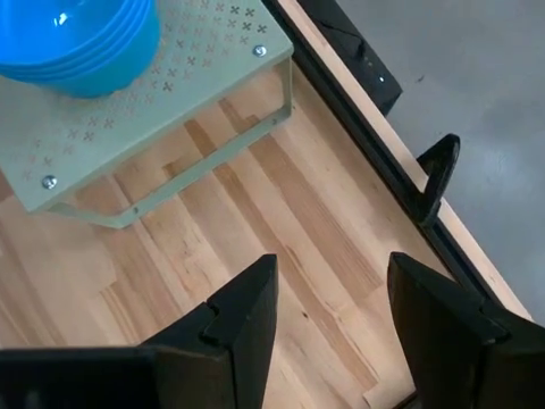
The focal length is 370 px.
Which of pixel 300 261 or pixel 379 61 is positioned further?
pixel 379 61

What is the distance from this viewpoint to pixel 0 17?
232 millimetres

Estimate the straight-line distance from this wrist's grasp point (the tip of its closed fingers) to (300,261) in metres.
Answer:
0.273

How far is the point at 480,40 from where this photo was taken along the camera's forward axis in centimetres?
128.3

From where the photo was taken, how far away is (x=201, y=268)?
0.382 metres

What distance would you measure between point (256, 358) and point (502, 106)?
1475 mm

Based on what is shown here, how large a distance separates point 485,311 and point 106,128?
0.263m

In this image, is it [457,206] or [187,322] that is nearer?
[187,322]

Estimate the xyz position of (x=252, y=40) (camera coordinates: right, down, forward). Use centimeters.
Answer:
(-1.4, -12.0, 27.0)

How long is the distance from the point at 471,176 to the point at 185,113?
120.2cm

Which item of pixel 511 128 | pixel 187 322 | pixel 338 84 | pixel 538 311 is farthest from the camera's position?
pixel 511 128

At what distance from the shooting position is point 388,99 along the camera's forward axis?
0.763 metres

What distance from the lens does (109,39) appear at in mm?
208

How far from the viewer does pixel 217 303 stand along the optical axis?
2.90 inches

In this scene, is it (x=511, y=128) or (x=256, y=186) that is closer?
(x=256, y=186)

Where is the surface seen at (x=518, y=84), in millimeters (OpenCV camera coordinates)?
(886, -432, 1250)

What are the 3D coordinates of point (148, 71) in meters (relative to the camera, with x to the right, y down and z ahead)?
(-0.089, -0.095, 0.269)

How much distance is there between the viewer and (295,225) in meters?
0.383

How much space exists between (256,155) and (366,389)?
10.35 inches

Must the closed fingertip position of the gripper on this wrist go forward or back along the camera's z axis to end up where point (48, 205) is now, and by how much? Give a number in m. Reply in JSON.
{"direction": "forward", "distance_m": 0.156}

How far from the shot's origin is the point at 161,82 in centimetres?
26.8

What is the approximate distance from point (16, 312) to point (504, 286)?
49.4 centimetres

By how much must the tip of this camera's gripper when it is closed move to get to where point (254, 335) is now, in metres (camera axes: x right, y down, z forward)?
(-0.022, 0.008, -0.034)

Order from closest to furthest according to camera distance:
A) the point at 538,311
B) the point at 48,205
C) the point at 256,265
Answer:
the point at 256,265, the point at 48,205, the point at 538,311

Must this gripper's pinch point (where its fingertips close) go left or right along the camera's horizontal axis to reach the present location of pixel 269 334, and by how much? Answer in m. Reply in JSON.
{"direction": "left", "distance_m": 0.020}

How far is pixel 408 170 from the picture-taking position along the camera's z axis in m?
0.373

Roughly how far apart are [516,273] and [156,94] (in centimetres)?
128.8
